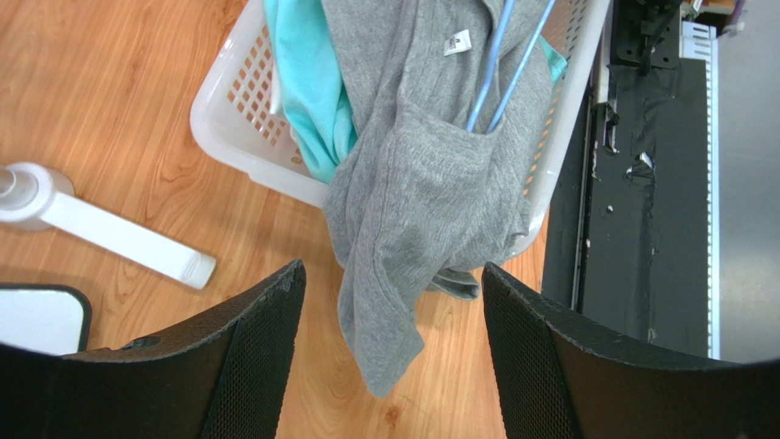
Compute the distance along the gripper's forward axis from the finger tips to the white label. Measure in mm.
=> 169 millimeters.
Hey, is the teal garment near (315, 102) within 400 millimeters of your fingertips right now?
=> Yes.
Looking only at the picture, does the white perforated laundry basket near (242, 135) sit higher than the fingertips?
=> Yes.
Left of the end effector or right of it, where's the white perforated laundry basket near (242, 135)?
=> Left.
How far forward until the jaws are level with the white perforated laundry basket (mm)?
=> 178 millimeters.
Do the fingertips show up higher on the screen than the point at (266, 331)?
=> Yes.
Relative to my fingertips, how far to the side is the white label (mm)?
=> Right: 40 millimeters.
